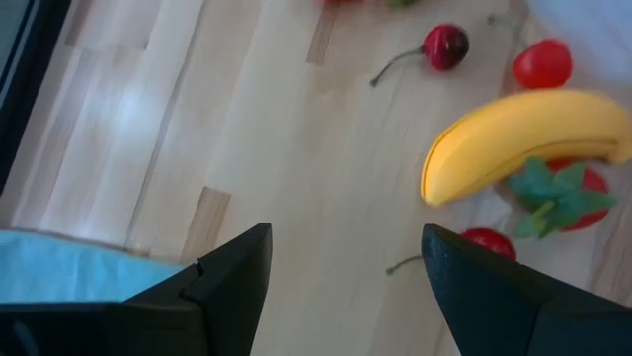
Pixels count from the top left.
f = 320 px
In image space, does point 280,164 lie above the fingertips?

Yes.

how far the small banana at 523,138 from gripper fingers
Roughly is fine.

9 cm.

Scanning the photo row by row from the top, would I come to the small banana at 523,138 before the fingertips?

Yes.

